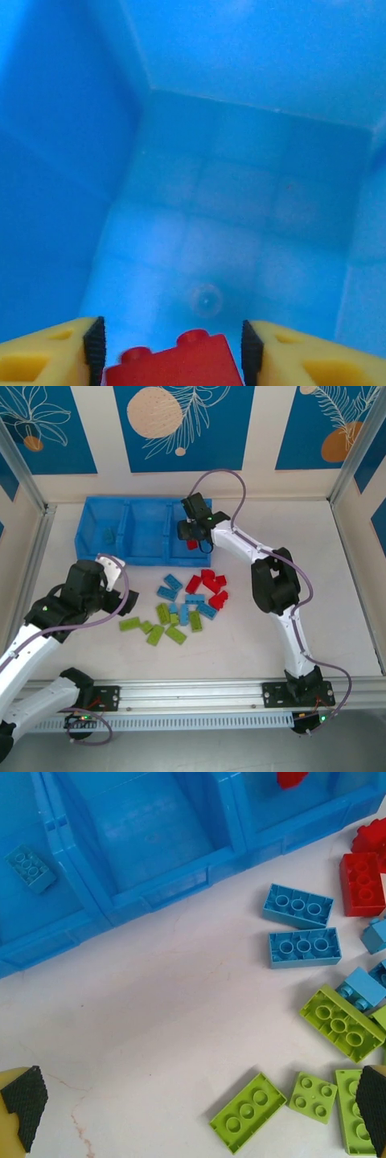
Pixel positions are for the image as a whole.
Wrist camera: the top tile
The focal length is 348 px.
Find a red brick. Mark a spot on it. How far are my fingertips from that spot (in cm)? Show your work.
Where the fingertips would meet: pixel (174, 335), depth ~ 9.4 cm
Red brick: pixel (180, 383), depth ~ 8.0 cm
Ahead = object depth - fingertip depth = 8.0 - 9.4 = -1.4 cm
Right of the fingertips ~ 0.1 cm
Down from the fingertips ~ 0.6 cm
Total distance = sqrt(ahead**2 + right**2 + down**2) = sqrt((-1.4)**2 + 0.1**2 + 0.6**2) = 1.5 cm
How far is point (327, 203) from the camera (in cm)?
17.7
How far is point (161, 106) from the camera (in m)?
0.202
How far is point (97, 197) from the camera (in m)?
0.183
